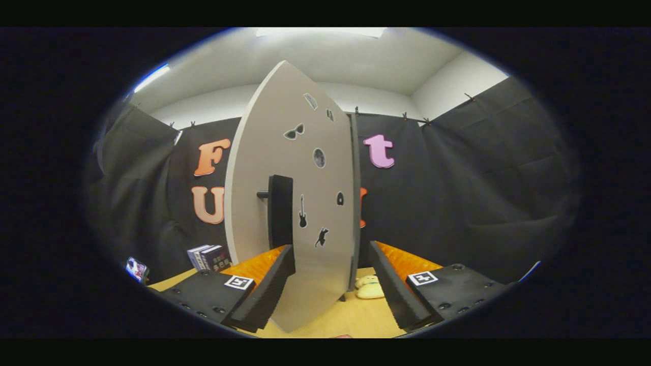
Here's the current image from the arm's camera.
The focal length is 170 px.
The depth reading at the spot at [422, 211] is ninety-nine centimetres.
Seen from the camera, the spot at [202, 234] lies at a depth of eighty-five centimetres.
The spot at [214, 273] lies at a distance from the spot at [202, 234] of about one hundred fourteen centimetres.
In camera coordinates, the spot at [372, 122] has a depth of one hundred twelve centimetres.
